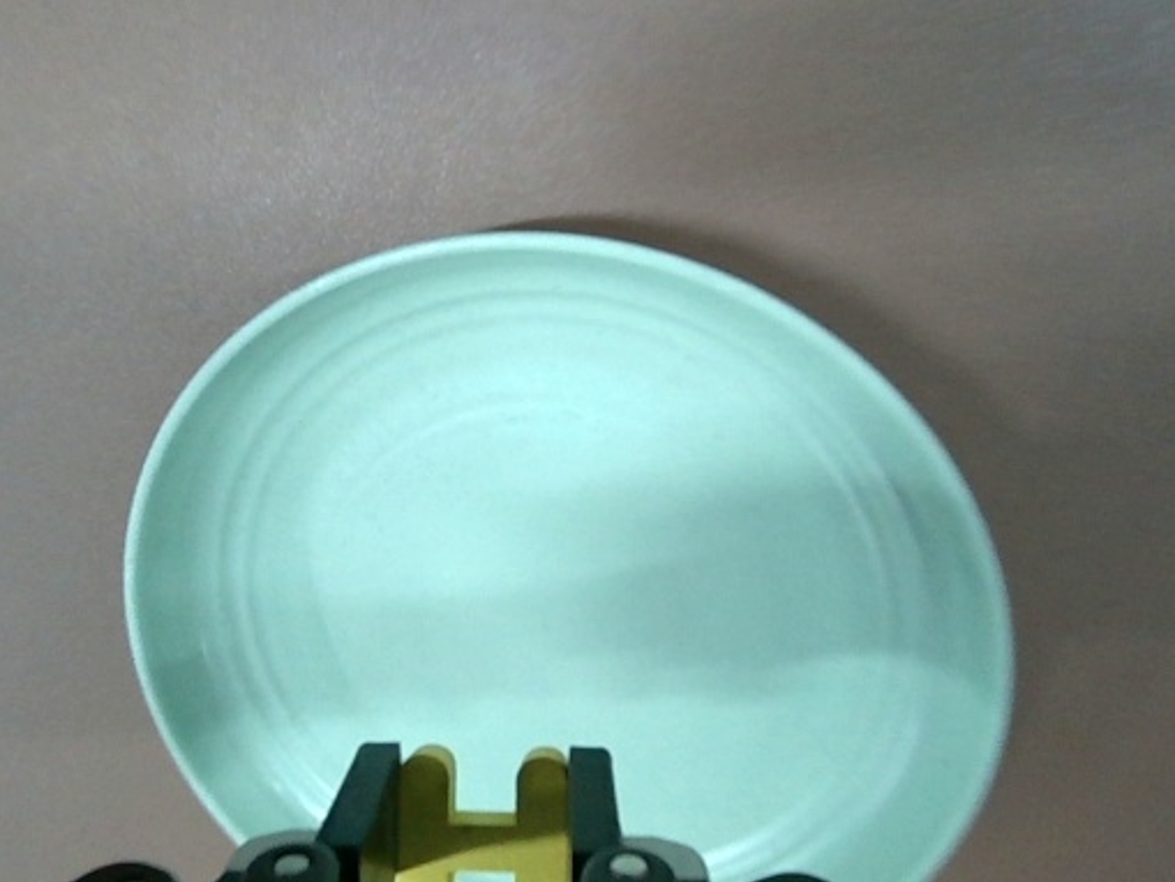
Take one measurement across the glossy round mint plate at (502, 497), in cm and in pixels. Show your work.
Actual span ≈ 18.8 cm
Edge pixels: (134, 504), (1005, 607)
Span in the image = √((1005 − 134)² + (607 − 504)²) = 877 px
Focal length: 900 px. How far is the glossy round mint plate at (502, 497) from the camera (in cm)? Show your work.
Depth = focal length × actual span / span in the image = 900 × 18.8 / 877 = 19.3 cm
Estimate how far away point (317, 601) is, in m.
0.232
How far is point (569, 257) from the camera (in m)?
0.171
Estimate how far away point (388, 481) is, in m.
0.216
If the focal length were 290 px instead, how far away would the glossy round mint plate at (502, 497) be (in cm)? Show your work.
Depth = focal length × actual span / span in the image = 290 × 18.8 / 877 = 6.2 cm
